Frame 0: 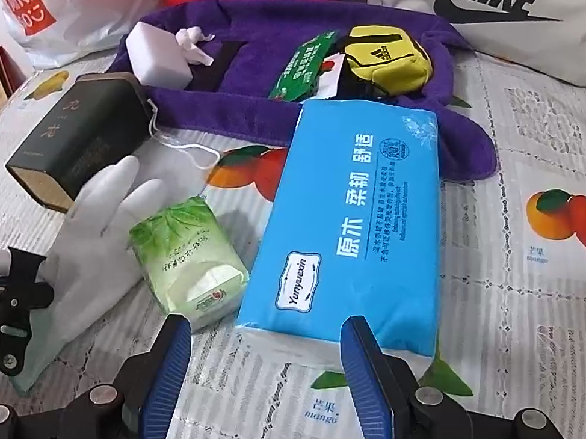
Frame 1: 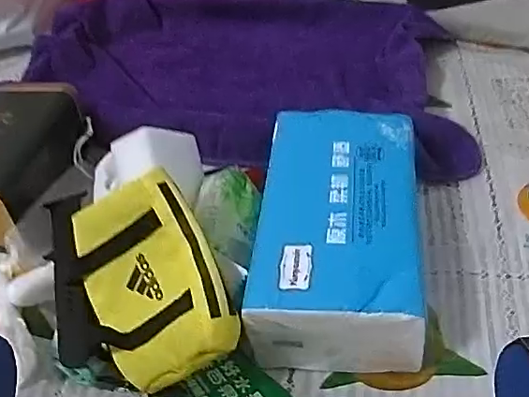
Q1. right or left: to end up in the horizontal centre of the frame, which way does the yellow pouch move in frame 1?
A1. right

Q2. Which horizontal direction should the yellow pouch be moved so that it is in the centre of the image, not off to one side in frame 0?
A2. left

